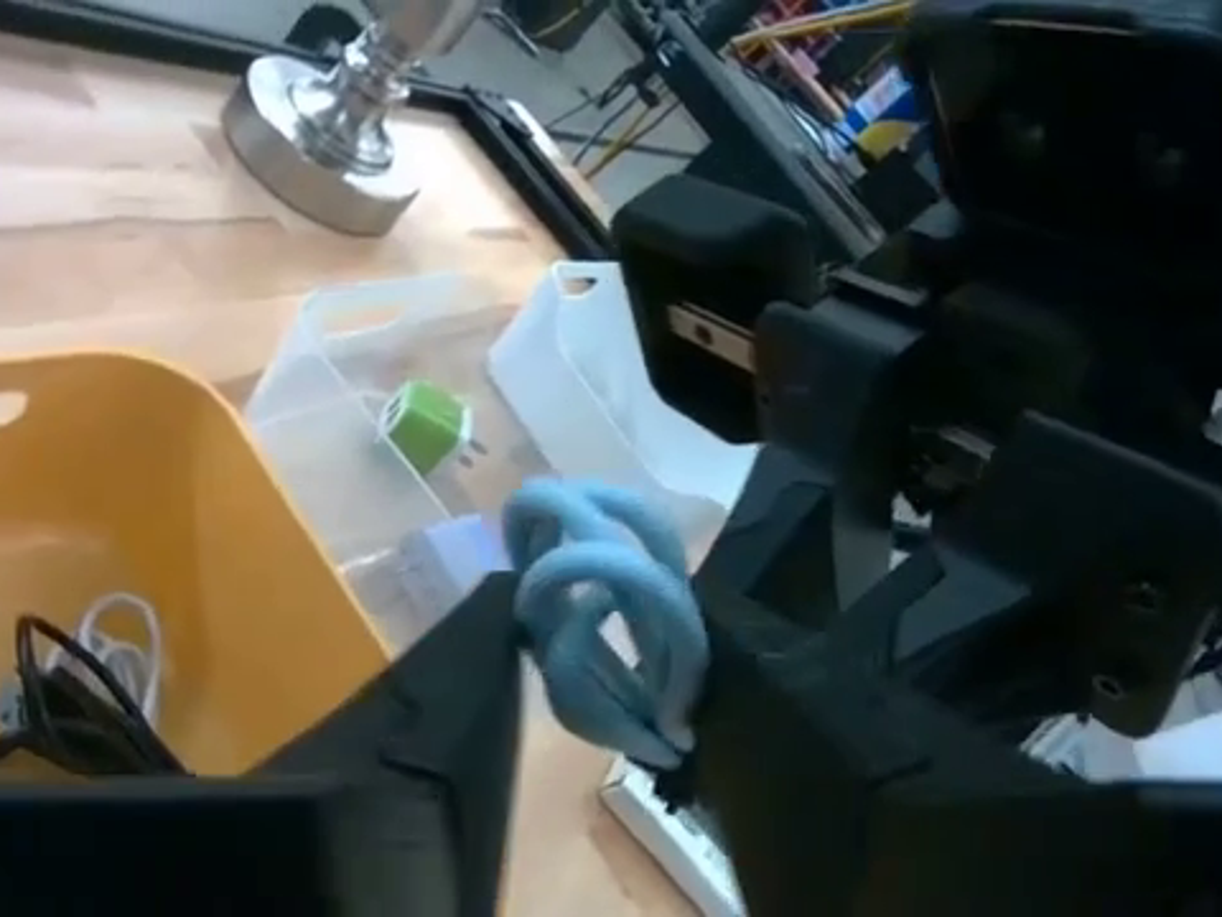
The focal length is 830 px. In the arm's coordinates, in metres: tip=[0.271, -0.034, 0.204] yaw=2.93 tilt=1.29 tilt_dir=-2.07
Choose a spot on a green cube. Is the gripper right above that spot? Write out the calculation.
Green cube: at (428, 419)
Spot straight below the gripper: below the picture
Error right in the picture ≈ 0.081 m
Error up in the picture ≈ 0.255 m
Picture right, in the arm's axes = (cos(yaw), sin(yaw)) = (cos(2.93), sin(2.93)) = (-0.978, 0.210)
Picture up, in the arm's axes = (-sin(yaw), cos(yaw)) = (-0.210, -0.978)
Move = error right · picture right + error up · picture up = 0.081 · (-0.978, 0.210) + 0.255 · (-0.210, -0.978) = (-0.133, -0.232) m
Goal = tip + move = (0.271, -0.034) + (-0.133, -0.232) = (0.138, -0.266) m
Distance to move = √((-0.133)² + (-0.232)²) = 0.267 m
Lined up (within 0.02 m)? 0.267 ≥ 0.02, so no
